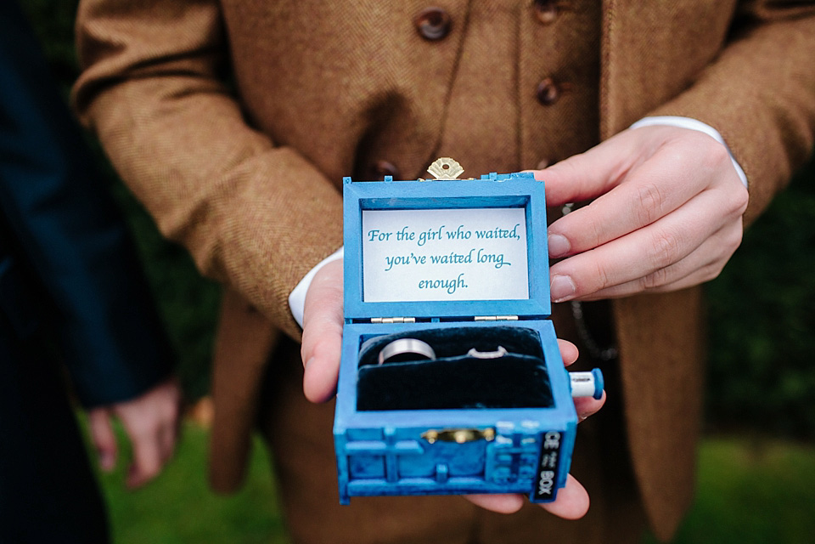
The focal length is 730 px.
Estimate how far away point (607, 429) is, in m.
0.460
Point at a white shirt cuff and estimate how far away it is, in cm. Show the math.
Position in the image: (692, 127)
Endpoints: (643, 117), (746, 176)
Size in the image = sqrt((746 - 643)^2 + (176 - 117)^2) = 119 px
Actual size ≈ 5.9 cm
Distance = focal length * actual size / size in the image = 730 * 5.9 / 119 = 36.2 cm
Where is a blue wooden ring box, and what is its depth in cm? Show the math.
Position in the image: (456, 312)
Endpoints: (441, 159), (461, 493)
Size in the image = sqrt((461 - 441)^2 + (493 - 159)^2) = 335 px
Actual size ≈ 14.2 cm
Distance = focal length * actual size / size in the image = 730 * 14.2 / 335 = 30.9 cm
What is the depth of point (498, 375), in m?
0.301
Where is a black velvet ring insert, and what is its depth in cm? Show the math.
Position in the image: (457, 372)
Endpoints: (358, 377), (545, 365)
Size in the image = sqrt((545 - 358)^2 + (377 - 365)^2) = 187 px
Actual size ≈ 7.7 cm
Distance = focal length * actual size / size in the image = 730 * 7.7 / 187 = 30.1 cm
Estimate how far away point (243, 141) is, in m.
0.396
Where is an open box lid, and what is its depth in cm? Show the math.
Position in the image: (446, 247)
Endpoints: (345, 249), (545, 246)
Size in the image = sqrt((545 - 345)^2 + (249 - 246)^2) = 200 px
Actual size ≈ 8.9 cm
Distance = focal length * actual size / size in the image = 730 * 8.9 / 200 = 32.5 cm
